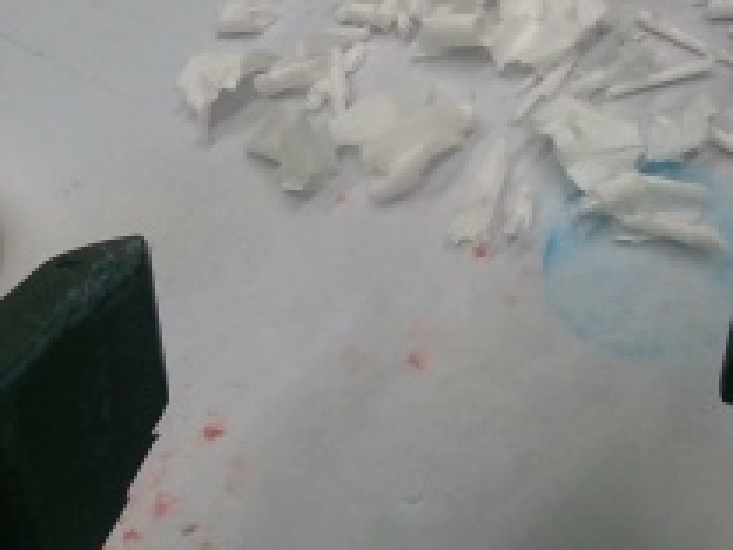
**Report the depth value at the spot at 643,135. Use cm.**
16.9 cm.

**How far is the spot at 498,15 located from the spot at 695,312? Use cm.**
10.8 cm.

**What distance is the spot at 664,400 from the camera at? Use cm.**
13.3 cm.

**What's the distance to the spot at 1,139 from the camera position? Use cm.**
26.3 cm.

